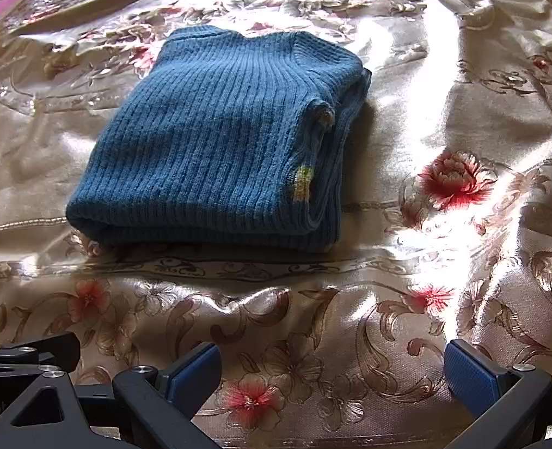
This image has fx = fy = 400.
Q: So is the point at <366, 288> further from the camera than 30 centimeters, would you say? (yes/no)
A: no
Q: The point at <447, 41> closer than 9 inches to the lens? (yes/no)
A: no
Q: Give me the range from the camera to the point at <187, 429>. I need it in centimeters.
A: 6.5 centimeters
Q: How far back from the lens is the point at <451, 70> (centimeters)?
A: 30.1 centimeters
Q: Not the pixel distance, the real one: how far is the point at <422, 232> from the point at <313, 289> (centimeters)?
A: 8.2 centimeters
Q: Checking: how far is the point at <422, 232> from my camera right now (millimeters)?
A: 225 millimeters
